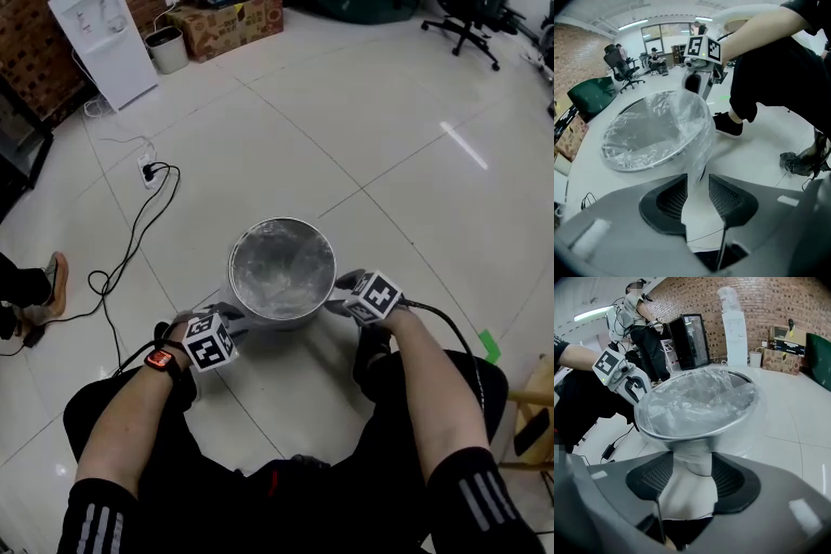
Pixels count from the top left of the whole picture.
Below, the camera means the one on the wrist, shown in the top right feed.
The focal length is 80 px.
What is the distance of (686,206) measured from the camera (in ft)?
0.937

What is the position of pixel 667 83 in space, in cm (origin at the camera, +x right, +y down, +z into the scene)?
(-49.1, -104.4, 134.6)

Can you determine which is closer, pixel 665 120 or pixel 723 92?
pixel 665 120

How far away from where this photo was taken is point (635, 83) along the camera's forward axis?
6.054 ft

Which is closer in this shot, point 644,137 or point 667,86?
point 644,137

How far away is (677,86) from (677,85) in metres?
0.089

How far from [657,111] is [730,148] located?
39.7 cm

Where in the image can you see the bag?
(699, 157)

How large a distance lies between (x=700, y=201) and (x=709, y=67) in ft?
1.529

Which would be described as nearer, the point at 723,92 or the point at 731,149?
the point at 731,149

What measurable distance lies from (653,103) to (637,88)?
201.5 cm

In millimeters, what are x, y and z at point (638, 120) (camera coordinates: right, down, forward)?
(-170, -56, 229)

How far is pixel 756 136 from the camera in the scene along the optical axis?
45.5cm

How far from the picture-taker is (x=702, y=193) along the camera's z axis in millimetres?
310

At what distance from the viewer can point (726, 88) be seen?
1007 mm

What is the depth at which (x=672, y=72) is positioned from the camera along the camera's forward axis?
2.226 m

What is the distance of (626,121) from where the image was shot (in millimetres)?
206

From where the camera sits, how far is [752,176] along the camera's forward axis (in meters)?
0.318
